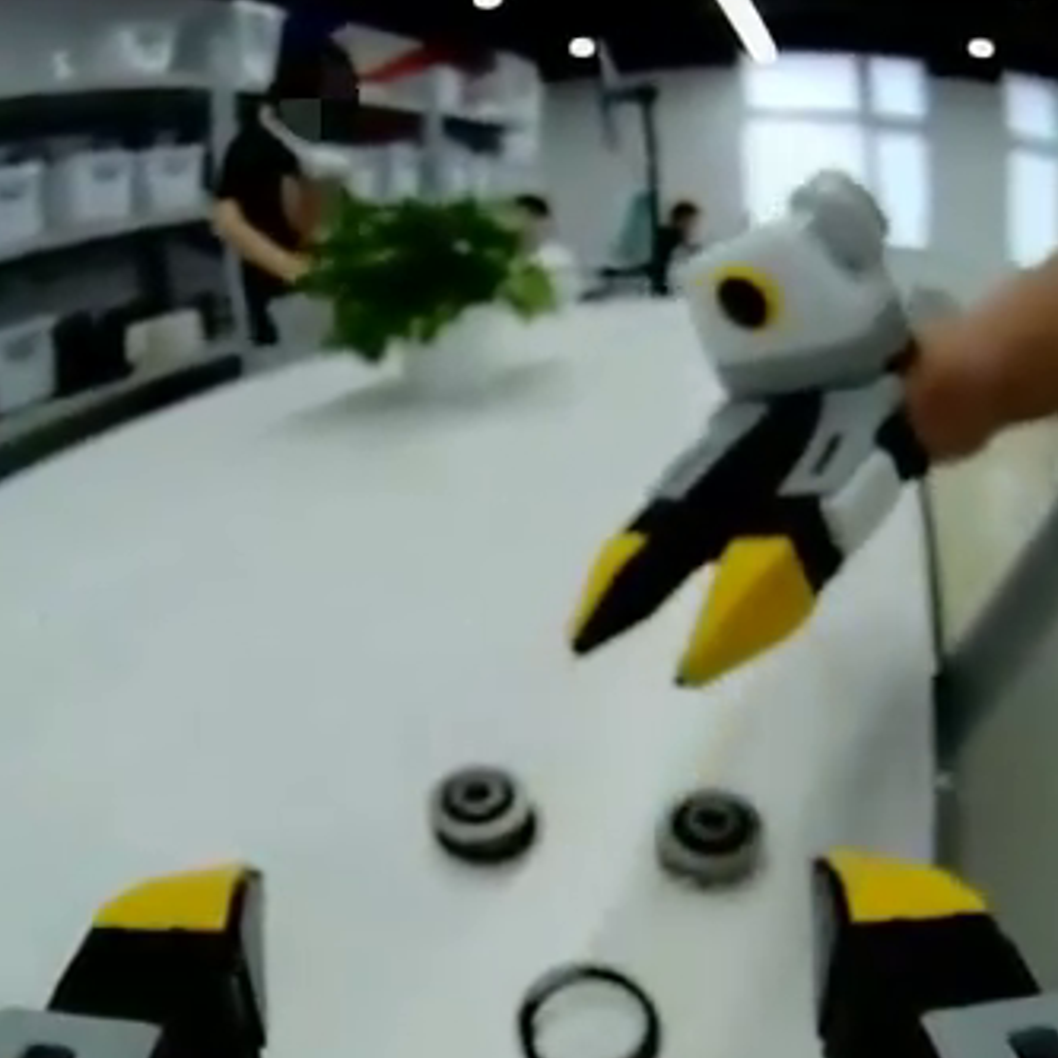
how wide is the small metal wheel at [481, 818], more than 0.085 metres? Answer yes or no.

No.

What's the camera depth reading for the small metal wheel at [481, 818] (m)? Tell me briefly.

Roughly 0.249 metres.

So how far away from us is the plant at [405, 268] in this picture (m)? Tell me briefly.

It's roughly 0.795 metres from the lens.

